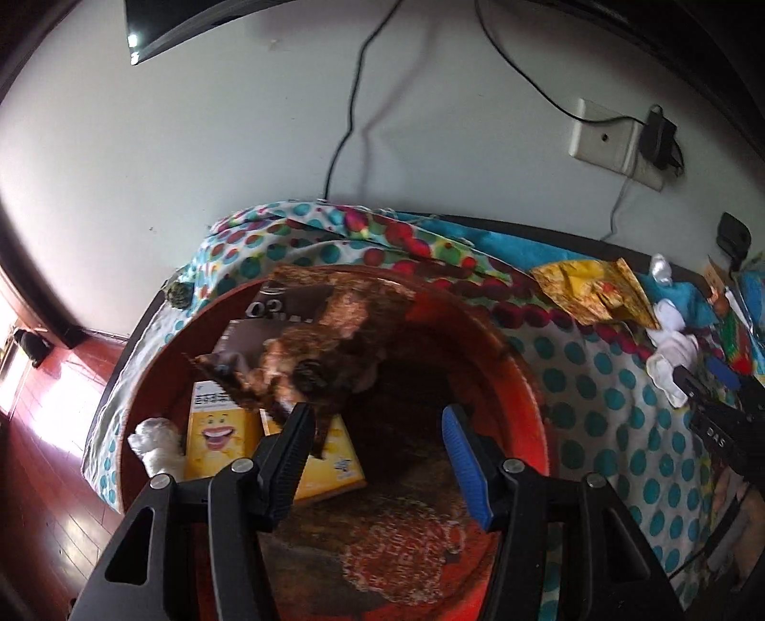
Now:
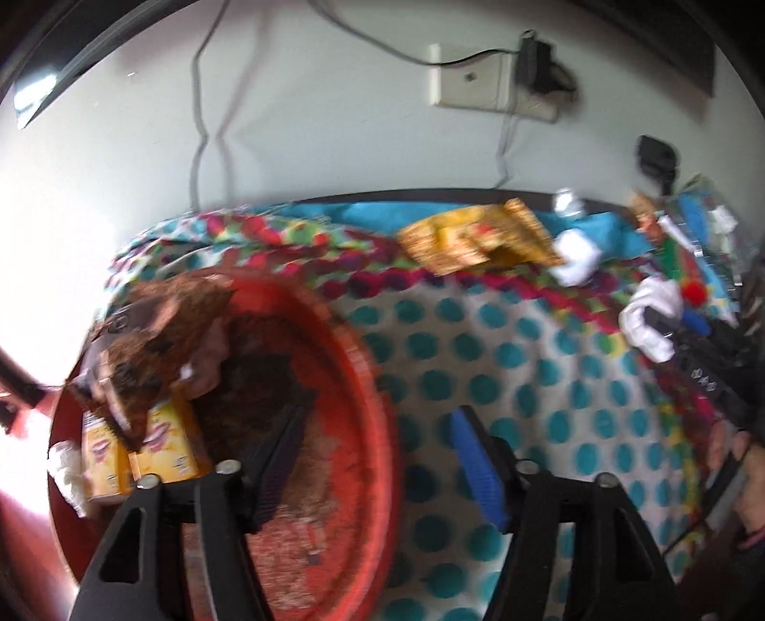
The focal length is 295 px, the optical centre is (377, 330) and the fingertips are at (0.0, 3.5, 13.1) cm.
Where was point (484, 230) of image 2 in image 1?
[608, 288]
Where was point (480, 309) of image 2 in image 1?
[595, 355]
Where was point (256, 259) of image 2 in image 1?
[403, 267]
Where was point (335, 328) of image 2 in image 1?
[510, 357]
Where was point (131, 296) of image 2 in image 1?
[275, 277]
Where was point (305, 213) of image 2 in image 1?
[448, 231]
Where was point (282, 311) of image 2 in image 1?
[441, 327]
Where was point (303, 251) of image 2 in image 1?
[448, 270]
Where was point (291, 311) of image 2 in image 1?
[454, 329]
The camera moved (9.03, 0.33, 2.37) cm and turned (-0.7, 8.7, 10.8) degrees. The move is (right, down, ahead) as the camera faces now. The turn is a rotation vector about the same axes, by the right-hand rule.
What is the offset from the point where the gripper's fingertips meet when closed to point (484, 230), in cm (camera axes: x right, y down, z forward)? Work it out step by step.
In image 1: (608, 288)
Lens distortion: too large to triangulate
Depth ≈ 23.0 cm
Right of the camera ≈ 9.1 cm
Down from the camera ≈ -8.6 cm
Offset = (right, down, depth) − fingertips = (9.1, -8.6, 23.0) − (0.0, 3.5, 13.1) = (9.1, -12.1, 9.9) cm
Would closing now pinch that exact spot? no
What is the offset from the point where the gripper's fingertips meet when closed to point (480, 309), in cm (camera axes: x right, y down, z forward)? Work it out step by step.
In image 1: (595, 355)
Lens distortion: too large to triangulate
Depth ≈ 23.3 cm
Right of the camera ≈ 8.5 cm
Down from the camera ≈ -1.7 cm
Offset = (right, down, depth) − fingertips = (8.5, -1.7, 23.3) − (0.0, 3.5, 13.1) = (8.5, -5.2, 10.2) cm
Would closing now pinch that exact spot? no
